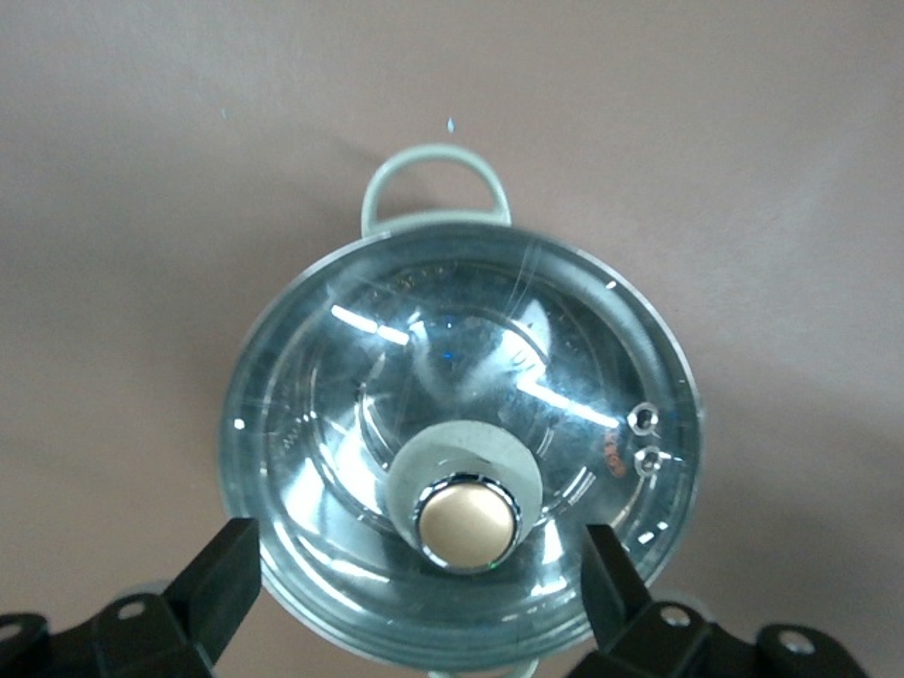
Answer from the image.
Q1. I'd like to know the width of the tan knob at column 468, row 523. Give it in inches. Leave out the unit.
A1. 1.5

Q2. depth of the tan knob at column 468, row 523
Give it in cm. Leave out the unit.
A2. 21.7

